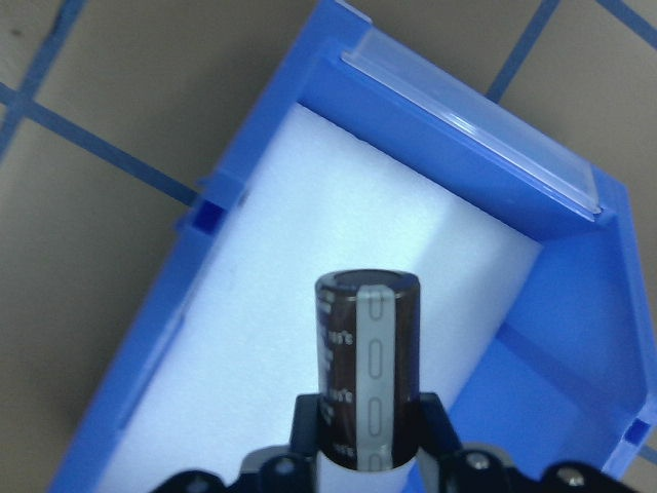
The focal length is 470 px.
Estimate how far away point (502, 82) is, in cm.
29.7
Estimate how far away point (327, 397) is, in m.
0.13
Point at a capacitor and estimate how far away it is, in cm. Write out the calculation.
Position in the image: (368, 307)
Edges: (367, 269), (367, 470)
Apparent size = 470 - 269 = 201 px
Actual size ~ 5.5 cm
Depth = focal length * actual size / apparent size = 470 * 5.5 / 201 = 12.9 cm
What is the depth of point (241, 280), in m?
0.27
